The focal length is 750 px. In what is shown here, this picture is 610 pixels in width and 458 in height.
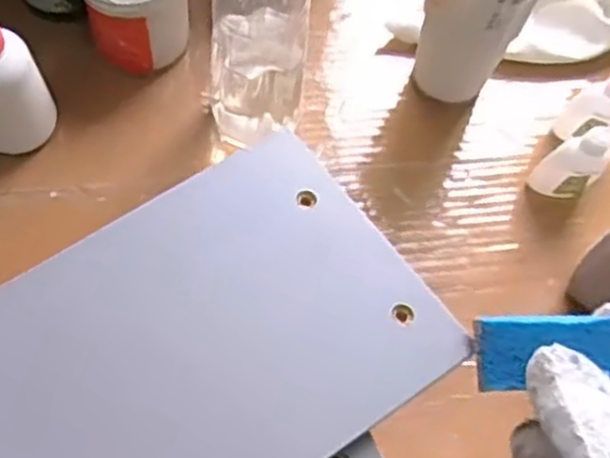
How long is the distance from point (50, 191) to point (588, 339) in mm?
396

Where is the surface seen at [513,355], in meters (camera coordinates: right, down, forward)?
(0.077, 0.047, 0.302)

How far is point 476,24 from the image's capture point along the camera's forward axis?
516 mm

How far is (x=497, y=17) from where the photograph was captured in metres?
0.507

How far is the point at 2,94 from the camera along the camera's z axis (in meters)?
0.496

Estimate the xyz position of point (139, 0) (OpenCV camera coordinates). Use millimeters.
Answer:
(-121, -167, 530)

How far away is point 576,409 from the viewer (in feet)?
0.891

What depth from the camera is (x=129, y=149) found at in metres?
0.569

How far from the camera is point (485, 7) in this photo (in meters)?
0.498

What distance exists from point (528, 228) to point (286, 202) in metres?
0.313

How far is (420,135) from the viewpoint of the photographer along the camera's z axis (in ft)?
2.048

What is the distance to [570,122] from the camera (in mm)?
588

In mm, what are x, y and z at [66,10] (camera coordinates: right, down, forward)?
(-201, -184, 605)

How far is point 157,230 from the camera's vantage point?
0.321m

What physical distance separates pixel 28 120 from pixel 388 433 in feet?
1.077
